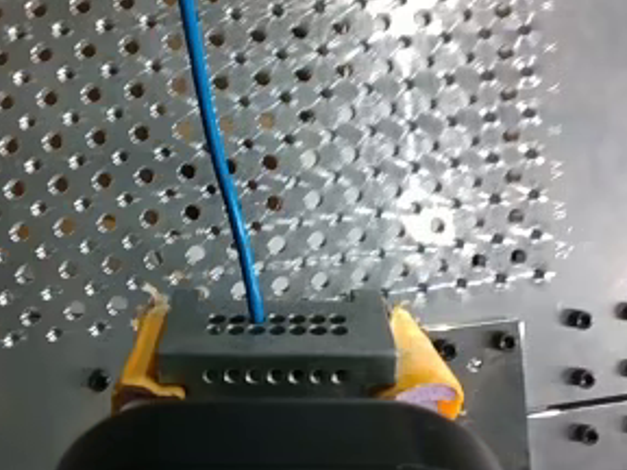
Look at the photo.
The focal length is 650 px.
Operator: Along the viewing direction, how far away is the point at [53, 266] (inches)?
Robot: 11.9
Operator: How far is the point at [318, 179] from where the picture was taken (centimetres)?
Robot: 32.1
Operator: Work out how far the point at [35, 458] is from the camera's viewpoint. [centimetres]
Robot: 30.7
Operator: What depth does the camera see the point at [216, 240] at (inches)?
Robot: 12.4
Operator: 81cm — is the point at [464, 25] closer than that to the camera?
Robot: Yes.
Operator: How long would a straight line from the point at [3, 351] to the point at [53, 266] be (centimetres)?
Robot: 4.7
